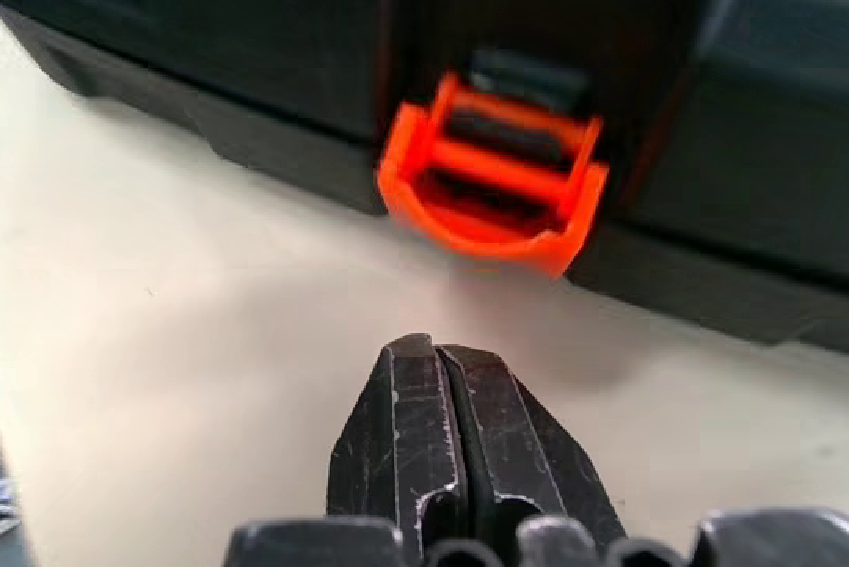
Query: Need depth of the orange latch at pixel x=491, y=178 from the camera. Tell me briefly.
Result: The range from the camera to the orange latch at pixel x=491, y=178 is 3.4 in.
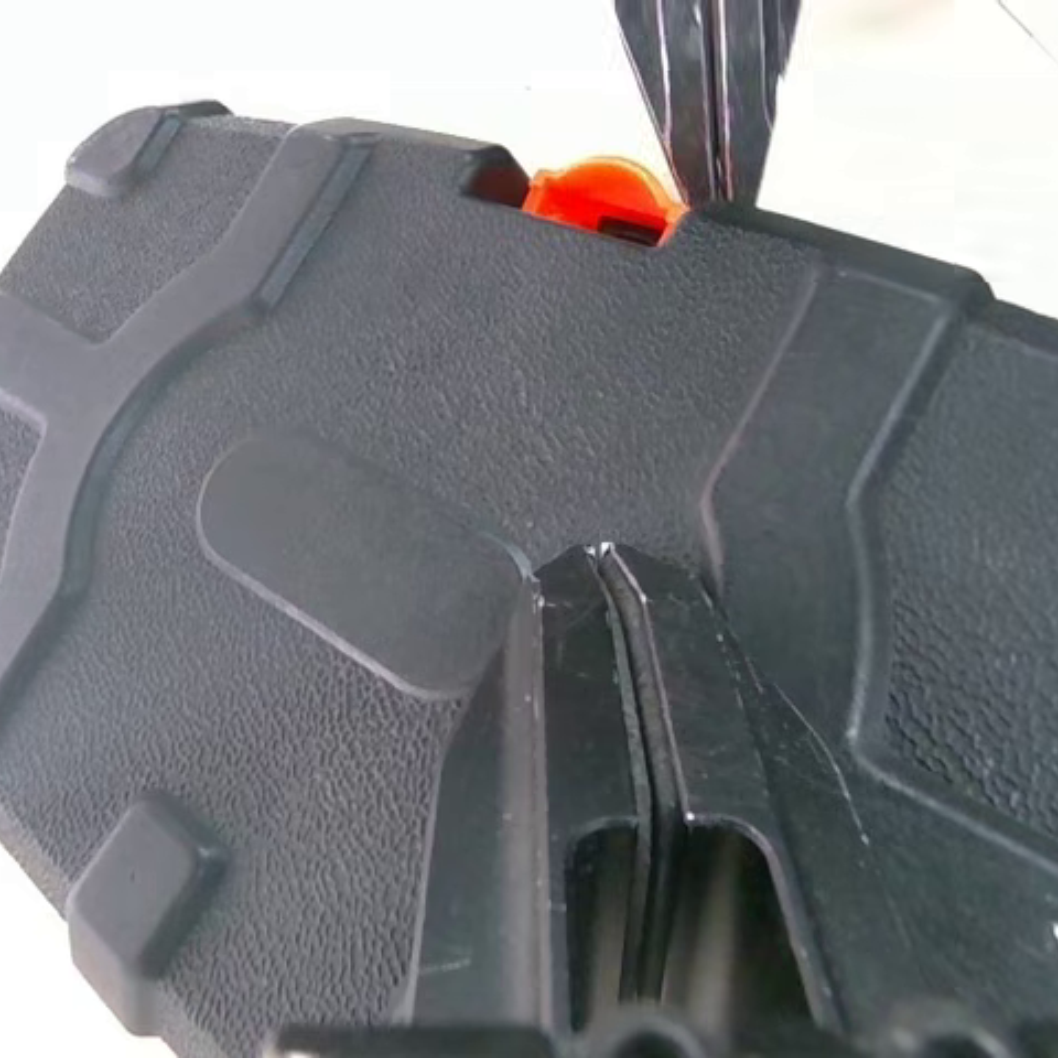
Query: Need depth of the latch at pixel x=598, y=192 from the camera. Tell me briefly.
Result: The range from the camera to the latch at pixel x=598, y=192 is 5.1 in.
